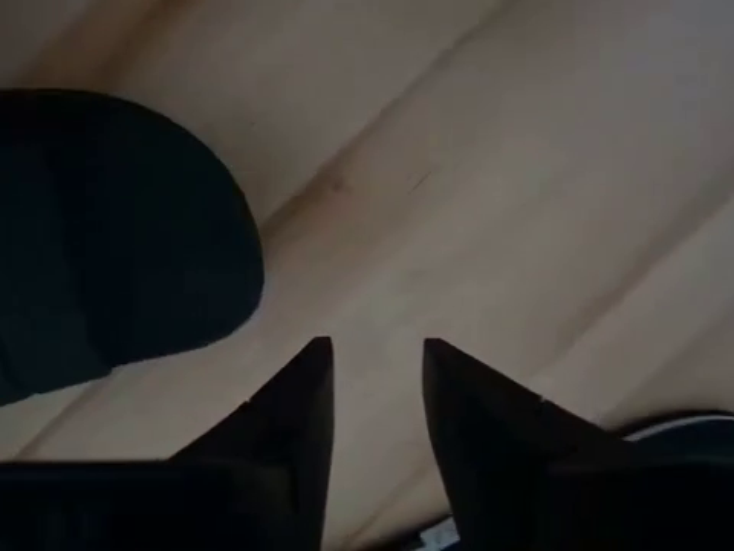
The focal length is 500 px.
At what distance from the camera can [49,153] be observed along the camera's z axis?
14.4 cm

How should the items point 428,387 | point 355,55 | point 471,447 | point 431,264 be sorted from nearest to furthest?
point 471,447
point 428,387
point 355,55
point 431,264

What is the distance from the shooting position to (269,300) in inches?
7.72

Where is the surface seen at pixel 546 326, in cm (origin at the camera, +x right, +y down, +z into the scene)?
(8.3, 2.4, 23.4)

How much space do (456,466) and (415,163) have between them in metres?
0.138

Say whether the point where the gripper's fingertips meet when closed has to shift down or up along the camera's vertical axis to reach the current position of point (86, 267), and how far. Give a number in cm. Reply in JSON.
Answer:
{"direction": "up", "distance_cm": 2.3}

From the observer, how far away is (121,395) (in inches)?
7.43

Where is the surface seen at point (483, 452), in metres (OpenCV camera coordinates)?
(0.017, 0.026, 0.073)

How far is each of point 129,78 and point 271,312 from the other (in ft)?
0.324

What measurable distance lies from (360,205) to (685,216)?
15.8cm

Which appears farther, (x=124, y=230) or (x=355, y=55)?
(x=355, y=55)

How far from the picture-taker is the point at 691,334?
0.259 meters

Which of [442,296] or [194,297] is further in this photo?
[442,296]

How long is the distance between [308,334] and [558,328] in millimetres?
118

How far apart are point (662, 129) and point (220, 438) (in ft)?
0.781

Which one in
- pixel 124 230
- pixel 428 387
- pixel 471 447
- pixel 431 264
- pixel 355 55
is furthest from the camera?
pixel 431 264

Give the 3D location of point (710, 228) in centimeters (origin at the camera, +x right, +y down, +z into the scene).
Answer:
(16.4, -2.2, 24.7)

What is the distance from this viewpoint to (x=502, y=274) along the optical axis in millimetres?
222

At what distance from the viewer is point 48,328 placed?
155mm

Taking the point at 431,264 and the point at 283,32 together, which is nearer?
the point at 283,32

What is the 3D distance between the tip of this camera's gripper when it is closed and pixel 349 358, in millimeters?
103

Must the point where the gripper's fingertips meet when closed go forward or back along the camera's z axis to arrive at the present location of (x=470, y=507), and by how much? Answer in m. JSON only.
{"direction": "back", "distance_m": 0.030}

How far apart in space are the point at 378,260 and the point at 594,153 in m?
0.105

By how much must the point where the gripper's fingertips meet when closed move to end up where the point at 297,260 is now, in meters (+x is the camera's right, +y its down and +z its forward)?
(-0.030, -0.026, 0.086)

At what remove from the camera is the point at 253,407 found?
0.234 feet

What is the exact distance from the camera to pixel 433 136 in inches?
7.84

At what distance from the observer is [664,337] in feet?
0.835
